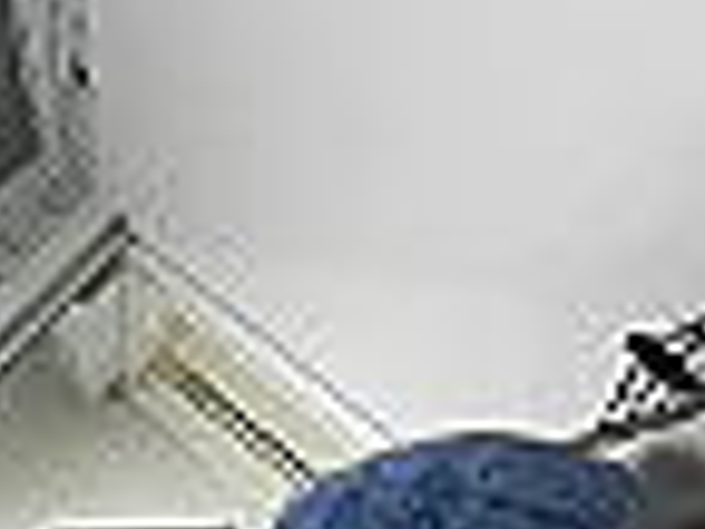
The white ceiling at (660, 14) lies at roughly 60.2 centimeters from the camera.
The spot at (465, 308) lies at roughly 111.0 centimeters from the camera.
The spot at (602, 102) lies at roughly 70.3 centimeters from the camera.
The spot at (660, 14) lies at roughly 60.2 centimeters from the camera.
